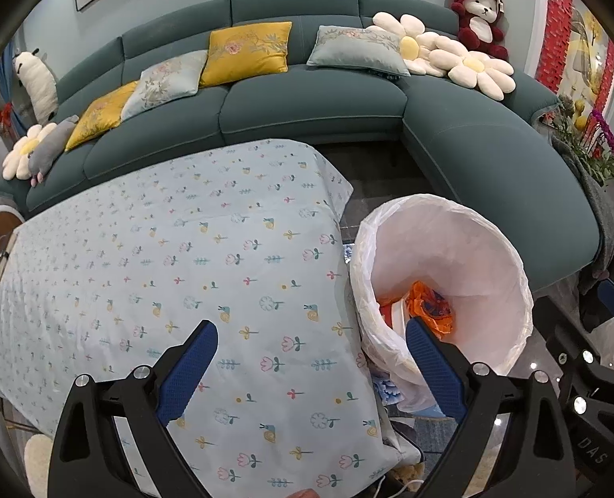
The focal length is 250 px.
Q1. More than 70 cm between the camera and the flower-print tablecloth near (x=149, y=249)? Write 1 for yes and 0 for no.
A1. 0

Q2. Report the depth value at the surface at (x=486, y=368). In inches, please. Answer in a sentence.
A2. The distance between the lens and the surface at (x=486, y=368) is 2.4 in.

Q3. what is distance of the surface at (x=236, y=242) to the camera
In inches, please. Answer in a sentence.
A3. The camera is separated from the surface at (x=236, y=242) by 12.2 in.

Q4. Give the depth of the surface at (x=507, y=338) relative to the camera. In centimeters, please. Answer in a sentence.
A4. The surface at (x=507, y=338) has a depth from the camera of 21.6 cm.

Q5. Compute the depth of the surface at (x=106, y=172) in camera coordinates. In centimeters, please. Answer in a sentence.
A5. The surface at (x=106, y=172) lies at roughly 73.6 cm from the camera.

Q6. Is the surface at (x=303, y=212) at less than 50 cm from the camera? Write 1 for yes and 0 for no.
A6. 1

